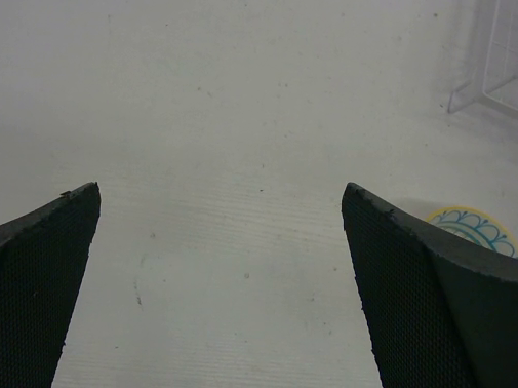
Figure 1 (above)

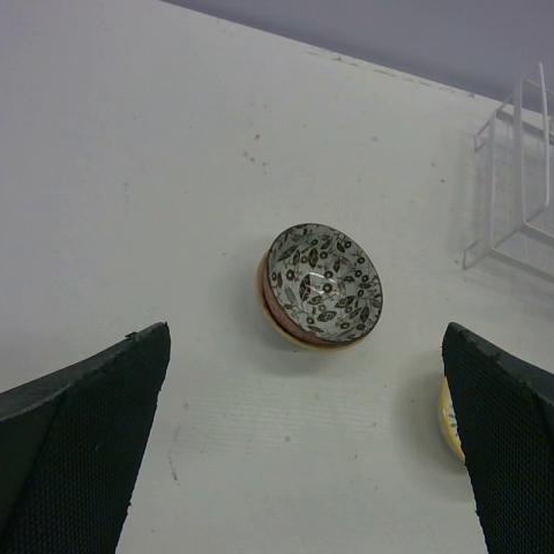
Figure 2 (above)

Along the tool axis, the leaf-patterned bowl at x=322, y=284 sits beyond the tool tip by 218 mm.
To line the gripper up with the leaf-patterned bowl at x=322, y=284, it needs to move 6 mm to the right.
